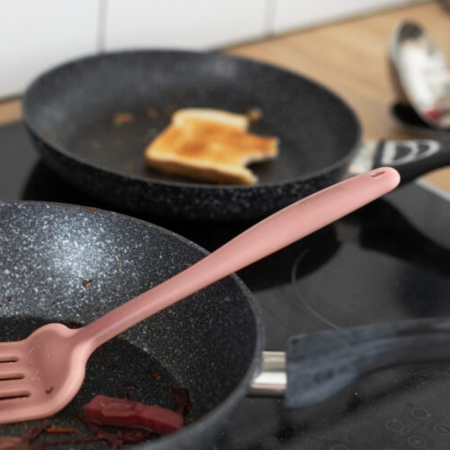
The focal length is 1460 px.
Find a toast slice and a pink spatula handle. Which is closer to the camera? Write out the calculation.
Toast slice: pixel (210, 146), depth ≈ 100.6 cm
Pink spatula handle: pixel (246, 251), depth ≈ 74.3 cm
Comparison: 74.3 < 100.6
Closer to the camera: pink spatula handle
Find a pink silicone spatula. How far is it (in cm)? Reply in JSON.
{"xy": [69, 349], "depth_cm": 76.6}
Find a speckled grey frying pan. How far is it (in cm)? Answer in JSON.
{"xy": [6, 306], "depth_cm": 83.6}
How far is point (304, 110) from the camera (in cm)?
106.9
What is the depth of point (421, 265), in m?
0.93
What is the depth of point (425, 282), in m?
0.91
